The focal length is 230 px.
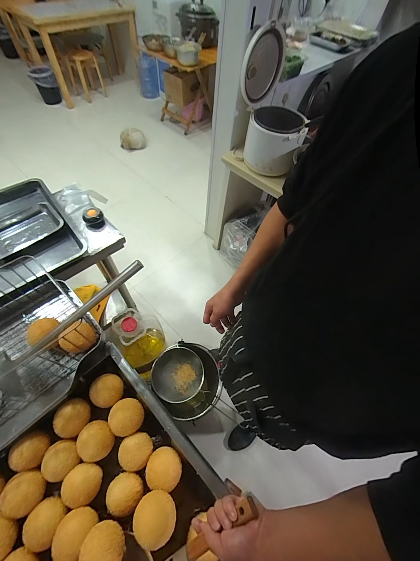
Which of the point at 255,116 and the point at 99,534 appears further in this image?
the point at 255,116

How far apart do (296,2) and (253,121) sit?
1651 mm

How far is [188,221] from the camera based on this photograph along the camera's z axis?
83.53 inches

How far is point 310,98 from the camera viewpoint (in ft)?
4.745

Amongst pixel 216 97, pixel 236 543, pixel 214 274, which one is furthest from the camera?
pixel 214 274

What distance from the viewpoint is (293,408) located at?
1.285 feet

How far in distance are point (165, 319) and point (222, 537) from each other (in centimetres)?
123.2

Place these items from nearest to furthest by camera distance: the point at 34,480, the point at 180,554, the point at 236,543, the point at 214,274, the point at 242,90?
the point at 236,543 < the point at 180,554 < the point at 34,480 < the point at 242,90 < the point at 214,274

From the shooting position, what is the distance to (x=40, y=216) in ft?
2.827

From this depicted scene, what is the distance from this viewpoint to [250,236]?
1437 mm

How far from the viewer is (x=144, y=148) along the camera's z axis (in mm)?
2415

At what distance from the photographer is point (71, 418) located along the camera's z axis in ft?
1.905

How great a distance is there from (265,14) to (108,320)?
1.541 m

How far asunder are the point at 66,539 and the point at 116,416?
220 millimetres

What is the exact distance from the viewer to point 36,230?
2.759ft

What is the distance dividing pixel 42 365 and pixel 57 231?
0.455 metres

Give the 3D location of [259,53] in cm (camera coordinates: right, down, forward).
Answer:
(19.3, -88.9, 91.3)

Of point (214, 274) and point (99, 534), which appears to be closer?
point (99, 534)

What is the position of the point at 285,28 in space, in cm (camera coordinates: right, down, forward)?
(56.6, -187.6, 173.8)

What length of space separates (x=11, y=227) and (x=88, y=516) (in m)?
0.896

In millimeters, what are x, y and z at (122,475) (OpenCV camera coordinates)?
(-208, 463, 554)

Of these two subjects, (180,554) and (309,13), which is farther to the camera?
(309,13)

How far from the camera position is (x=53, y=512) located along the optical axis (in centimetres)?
52.6
